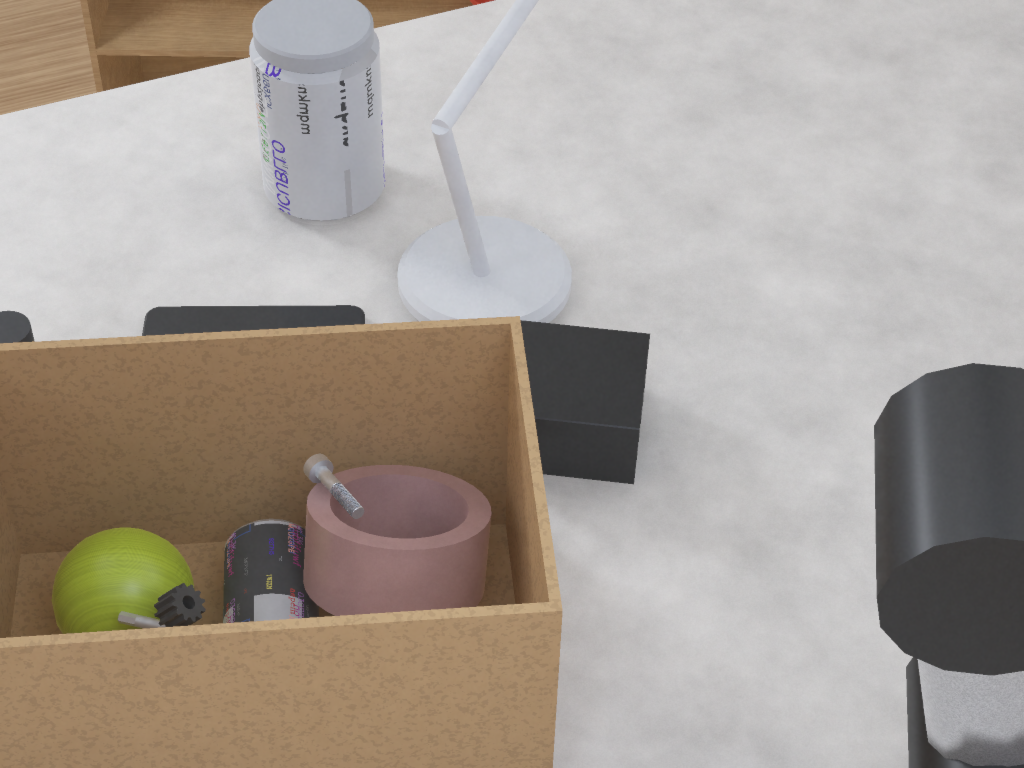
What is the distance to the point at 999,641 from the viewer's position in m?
0.679

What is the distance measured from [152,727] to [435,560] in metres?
0.170

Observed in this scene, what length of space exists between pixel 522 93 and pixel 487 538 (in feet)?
1.728

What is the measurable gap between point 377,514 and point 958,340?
1.431ft

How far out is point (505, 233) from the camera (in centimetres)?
124.1

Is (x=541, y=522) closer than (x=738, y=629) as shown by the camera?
Yes

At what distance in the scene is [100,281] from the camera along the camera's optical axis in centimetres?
122.5

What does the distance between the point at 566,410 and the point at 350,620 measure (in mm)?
298

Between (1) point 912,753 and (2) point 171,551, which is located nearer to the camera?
(1) point 912,753

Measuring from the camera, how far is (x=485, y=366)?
0.977 metres

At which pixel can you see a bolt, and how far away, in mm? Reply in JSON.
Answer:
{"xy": [323, 475], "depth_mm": 973}

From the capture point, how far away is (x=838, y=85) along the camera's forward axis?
140.3 centimetres

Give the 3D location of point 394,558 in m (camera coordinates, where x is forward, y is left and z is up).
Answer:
(0.924, 0.061, -0.091)

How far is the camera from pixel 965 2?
4.888ft

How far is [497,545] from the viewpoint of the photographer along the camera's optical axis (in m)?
1.062

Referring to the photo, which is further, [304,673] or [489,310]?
[489,310]

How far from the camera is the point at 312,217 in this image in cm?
126.5

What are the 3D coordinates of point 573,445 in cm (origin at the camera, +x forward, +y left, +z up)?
(108.4, -3.8, -3.8)

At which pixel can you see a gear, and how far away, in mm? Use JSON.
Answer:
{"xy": [180, 606], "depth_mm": 917}
